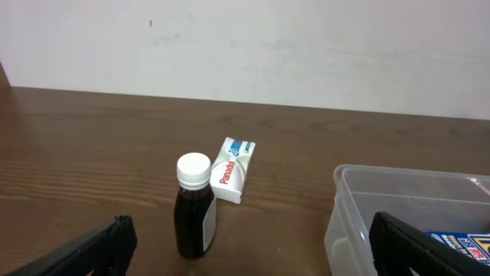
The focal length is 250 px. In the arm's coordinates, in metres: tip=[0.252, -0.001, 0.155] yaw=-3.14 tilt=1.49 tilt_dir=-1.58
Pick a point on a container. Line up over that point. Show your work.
Container: at (438, 200)
Going straight down, the gripper lands: below the image
Error right in the image ≈ 0.217 m
Error up in the image ≈ 0.131 m
Image right, in the arm's axes = (cos(yaw), sin(yaw)) = (cos(-3.14), sin(-3.14)) = (-1.000, -0.002)
Image up, in the arm's axes = (-sin(yaw), cos(yaw)) = (0.002, -1.000)
Move = error right * image right + error up * image up = 0.217 * (-1.000, -0.002) + 0.131 * (0.002, -1.000) = (-0.217, -0.131) m
New position = tip + move = (0.252, -0.001) + (-0.217, -0.131) = (0.035, -0.132) m
Length of the move = sqrt((-0.217)^2 + (-0.131)^2) = 0.253 m
Lined up already (within 0.02 m)? 0.253 >= 0.02, so no
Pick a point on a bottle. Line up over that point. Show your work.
Bottle: at (194, 210)
Going straight down, the gripper lands: below the image
Error right in the image ≈ -0.037 m
Error up in the image ≈ 0.094 m
Image right, in the arm's axes = (cos(yaw), sin(yaw)) = (cos(-3.14), sin(-3.14)) = (-1.000, -0.002)
Image up, in the arm's axes = (-sin(yaw), cos(yaw)) = (0.002, -1.000)
Move = error right * image right + error up * image up = -0.037 * (-1.000, -0.002) + 0.094 * (0.002, -1.000) = (0.037, -0.094) m
New position = tip + move = (0.252, -0.001) + (0.037, -0.094) = (0.289, -0.095) m
Length of the move = sqrt(0.037^2 + (-0.094)^2) = 0.101 m
Lined up already (within 0.02 m)? 0.101 >= 0.02, so no
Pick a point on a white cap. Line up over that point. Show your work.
White cap: at (193, 163)
Going straight down, the gripper lands: below the image
Error right in the image ≈ -0.041 m
Error up in the image ≈ 0.111 m
Image right, in the arm's axes = (cos(yaw), sin(yaw)) = (cos(-3.14), sin(-3.14)) = (-1.000, -0.002)
Image up, in the arm's axes = (-sin(yaw), cos(yaw)) = (0.002, -1.000)
Move = error right * image right + error up * image up = -0.041 * (-1.000, -0.002) + 0.111 * (0.002, -1.000) = (0.041, -0.111) m
New position = tip + move = (0.252, -0.001) + (0.041, -0.111) = (0.293, -0.112) m
Length of the move = sqrt(0.041^2 + (-0.111)^2) = 0.118 m
Lined up already (within 0.02 m)? 0.118 >= 0.02, so no
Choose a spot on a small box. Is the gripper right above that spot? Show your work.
Small box: at (230, 167)
Going straight down, the gripper lands: below the image
Error right in the image ≈ -0.009 m
Error up in the image ≈ 0.215 m
Image right, in the arm's axes = (cos(yaw), sin(yaw)) = (cos(-3.14), sin(-3.14)) = (-1.000, -0.002)
Image up, in the arm's axes = (-sin(yaw), cos(yaw)) = (0.002, -1.000)
Move = error right * image right + error up * image up = -0.009 * (-1.000, -0.002) + 0.215 * (0.002, -1.000) = (0.009, -0.215) m
New position = tip + move = (0.252, -0.001) + (0.009, -0.215) = (0.261, -0.216) m
Length of the move = sqrt(0.009^2 + (-0.215)^2) = 0.215 m
Lined up (within 0.02 m)? 0.215 >= 0.02, so no
